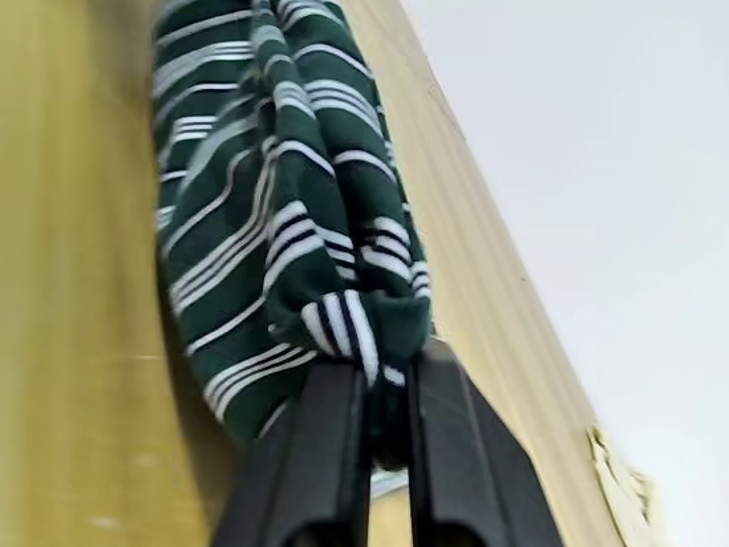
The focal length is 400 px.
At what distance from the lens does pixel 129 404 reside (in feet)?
0.426

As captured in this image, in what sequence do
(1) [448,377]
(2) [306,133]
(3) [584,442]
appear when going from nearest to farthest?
(1) [448,377], (2) [306,133], (3) [584,442]

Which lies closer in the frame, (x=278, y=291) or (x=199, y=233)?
(x=278, y=291)

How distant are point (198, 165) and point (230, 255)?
0.040 m

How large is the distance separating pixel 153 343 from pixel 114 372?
0.056 feet

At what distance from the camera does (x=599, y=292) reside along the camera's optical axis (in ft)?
2.185

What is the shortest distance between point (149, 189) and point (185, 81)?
4.8 centimetres

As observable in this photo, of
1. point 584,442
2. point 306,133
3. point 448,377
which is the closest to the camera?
point 448,377

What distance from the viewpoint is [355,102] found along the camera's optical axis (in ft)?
0.391

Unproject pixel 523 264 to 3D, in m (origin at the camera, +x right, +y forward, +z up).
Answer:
(0.274, 0.714, 0.013)

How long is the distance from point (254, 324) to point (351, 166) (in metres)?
0.052

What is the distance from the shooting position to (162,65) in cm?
17.9

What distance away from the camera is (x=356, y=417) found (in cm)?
6.4

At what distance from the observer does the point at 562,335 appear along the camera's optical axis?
68.2cm

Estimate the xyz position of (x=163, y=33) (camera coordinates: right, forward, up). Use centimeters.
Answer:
(-8.9, 18.5, 10.5)

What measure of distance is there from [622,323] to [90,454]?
721mm

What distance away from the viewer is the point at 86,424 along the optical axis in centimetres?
11.9

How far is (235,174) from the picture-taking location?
13.1 cm

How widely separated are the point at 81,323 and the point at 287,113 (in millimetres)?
99

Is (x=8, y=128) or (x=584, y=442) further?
(x=584, y=442)

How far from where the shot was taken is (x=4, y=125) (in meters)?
0.149

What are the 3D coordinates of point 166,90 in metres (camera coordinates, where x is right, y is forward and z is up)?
(-0.083, 0.173, 0.076)

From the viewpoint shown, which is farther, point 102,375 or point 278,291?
point 102,375
